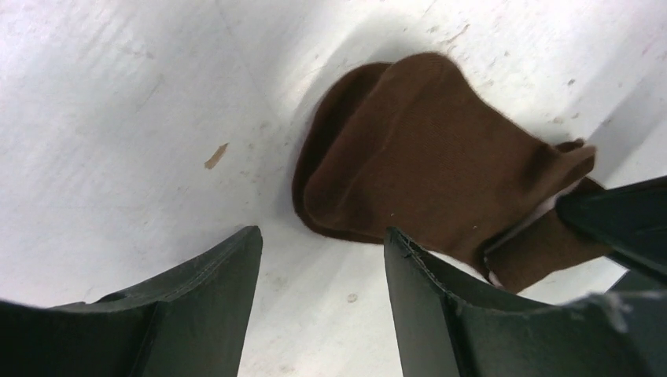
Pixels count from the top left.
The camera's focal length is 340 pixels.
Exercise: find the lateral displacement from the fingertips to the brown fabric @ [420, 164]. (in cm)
right 4.7 centimetres

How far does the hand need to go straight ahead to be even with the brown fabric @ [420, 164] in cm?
3.2 centimetres

